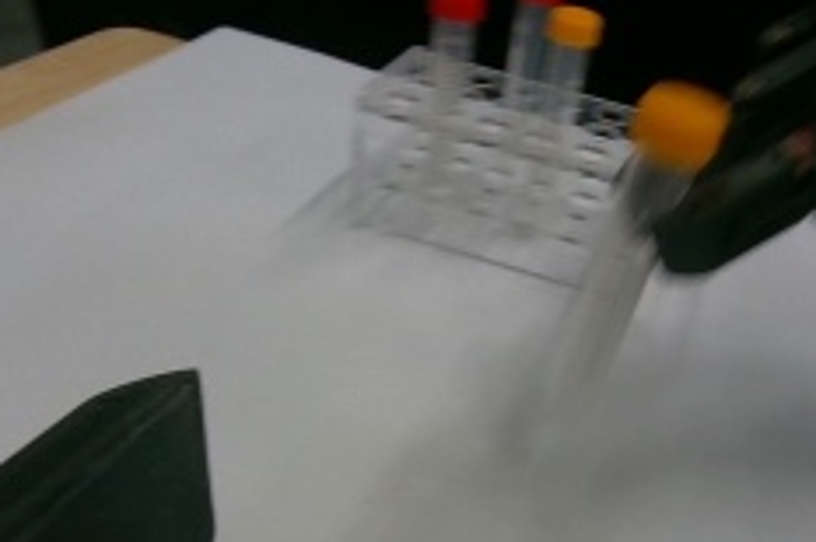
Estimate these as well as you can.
- Jaw opening for the orange cap at pixel <681, 120>? Answer in inches. Digits only.
= 0.8
